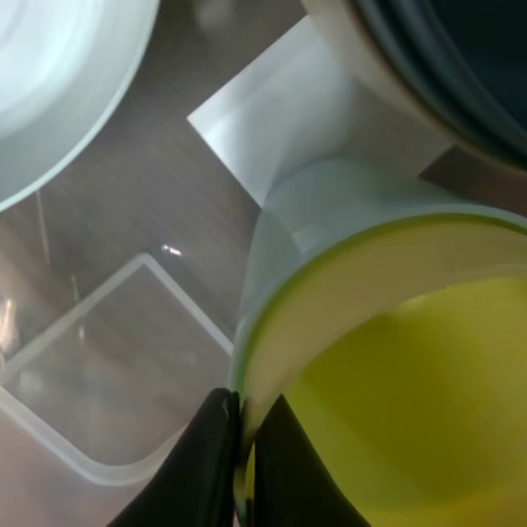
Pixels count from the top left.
the yellow cup at [480, 371] offset from fingertips along pointing direction:
0.042 m
the yellow cup at [480, 371] lateral position vs fingertips:
0.067 m to the right
